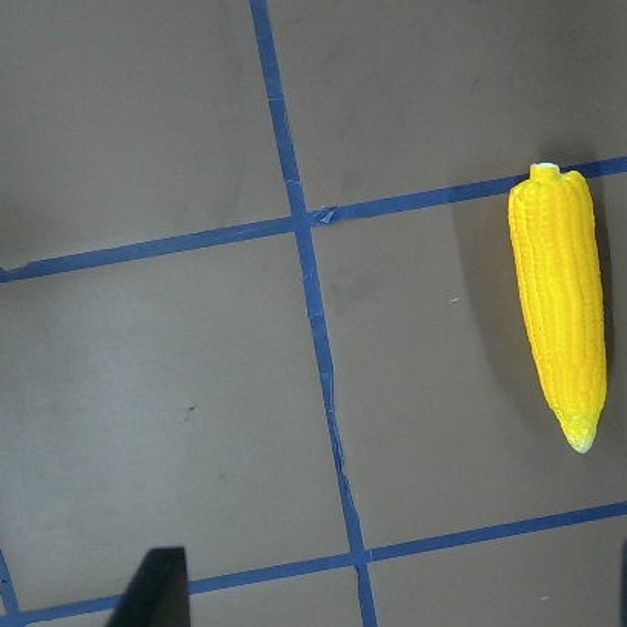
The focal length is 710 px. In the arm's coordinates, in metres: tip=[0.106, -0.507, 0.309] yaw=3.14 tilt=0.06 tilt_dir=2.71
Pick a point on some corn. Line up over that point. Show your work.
Corn: pixel (550, 208)
Spot straight below the gripper: (344, 329)
Error right in the picture ~ 0.122 m
Error up in the picture ~ 0.076 m
Picture right, in the arm's axes = (cos(yaw), sin(yaw)) = (cos(3.14), sin(3.14)) = (-1.000, 0.002)
Picture up, in the arm's axes = (-sin(yaw), cos(yaw)) = (-0.002, -1.000)
Move = error right * picture right + error up * picture up = 0.122 * (-1.000, 0.002) + 0.076 * (-0.002, -1.000) = (-0.122, -0.076) m
Goal = tip + move = (0.106, -0.507) + (-0.122, -0.076) = (-0.016, -0.583) m
Length of the move = sqrt((-0.122)**2 + (-0.076)**2) = 0.144 m
Lined up before moving (within 0.02 m)? 0.144 >= 0.02, so no
